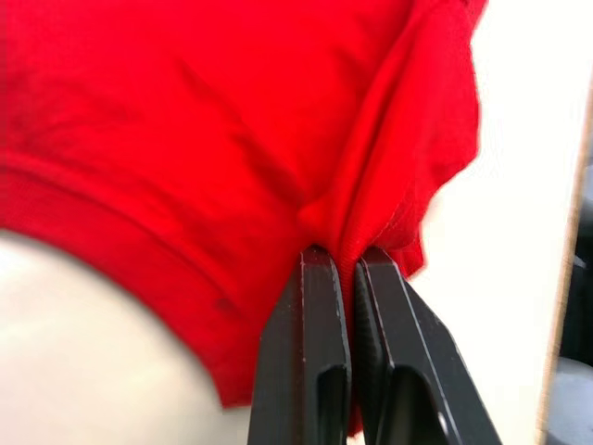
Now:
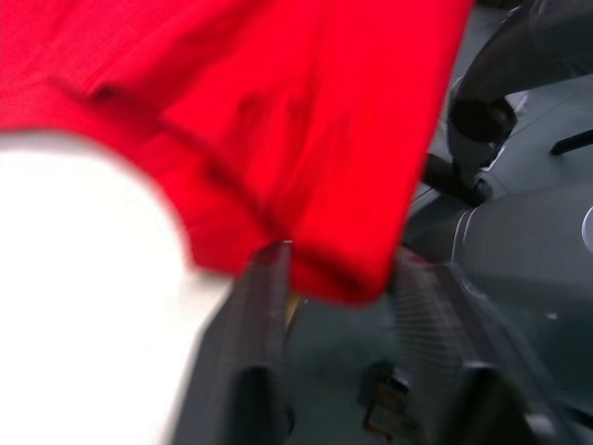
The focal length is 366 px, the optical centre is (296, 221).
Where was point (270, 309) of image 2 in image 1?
on the gripper
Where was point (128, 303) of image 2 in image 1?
out of view
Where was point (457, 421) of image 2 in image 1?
on the gripper
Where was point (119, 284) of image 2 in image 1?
out of view
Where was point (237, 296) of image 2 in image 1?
on the gripper
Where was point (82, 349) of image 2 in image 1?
out of view
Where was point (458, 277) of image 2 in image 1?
on the gripper
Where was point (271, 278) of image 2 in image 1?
on the gripper
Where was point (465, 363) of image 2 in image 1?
on the gripper
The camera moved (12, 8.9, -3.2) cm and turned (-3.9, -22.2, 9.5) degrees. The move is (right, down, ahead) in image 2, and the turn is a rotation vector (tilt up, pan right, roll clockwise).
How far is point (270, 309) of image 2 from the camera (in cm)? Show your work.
Same point in image 1: it moves with the camera, so can't triangulate
Depth by eye: about 6.9 cm
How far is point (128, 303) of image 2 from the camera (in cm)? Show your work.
Same point in image 1: out of view, so can't triangulate
Depth by eye: about 11.8 cm
